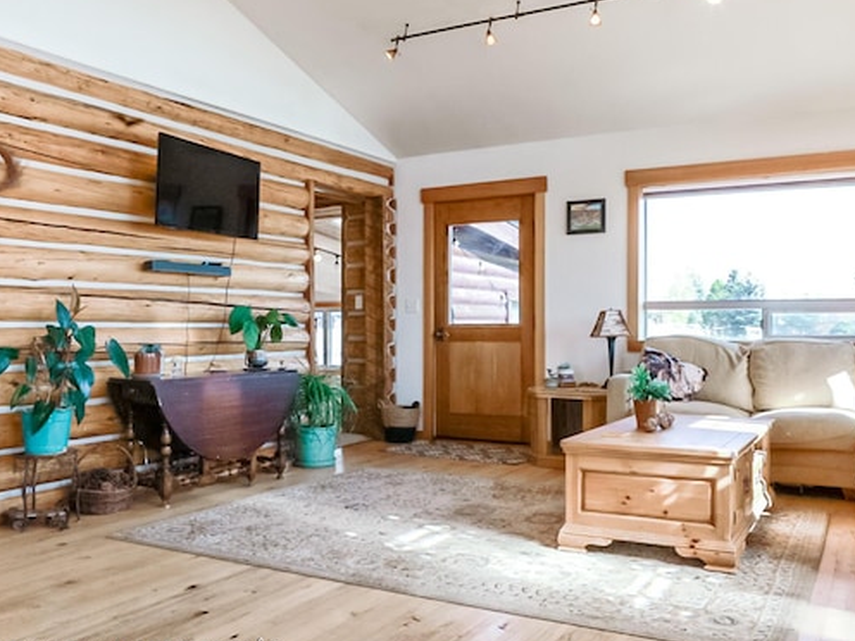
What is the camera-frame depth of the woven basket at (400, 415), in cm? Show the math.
Edges: (380, 415), (420, 415)
Actual size across the view ≈ 30.9 cm
Size in the image = 420 − 380 = 40 px
Focal length ≈ 730 px
Depth = focal length × actual size / size in the image = 730 × 30.9 / 40 = 563.9 cm
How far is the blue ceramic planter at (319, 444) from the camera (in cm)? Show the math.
Edges: (295, 446), (338, 446)
Actual size across the view ≈ 27.8 cm
Size in the image = 338 − 295 = 43 px
Depth = focal length × actual size / size in the image = 730 × 27.8 / 43 = 472.0 cm
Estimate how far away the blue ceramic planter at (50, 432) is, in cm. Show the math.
Edges: (21, 430), (71, 430)
Actual size across the view ≈ 22.7 cm
Size in the image = 71 − 21 = 50 px
Depth = focal length × actual size / size in the image = 730 × 22.7 / 50 = 331.4 cm
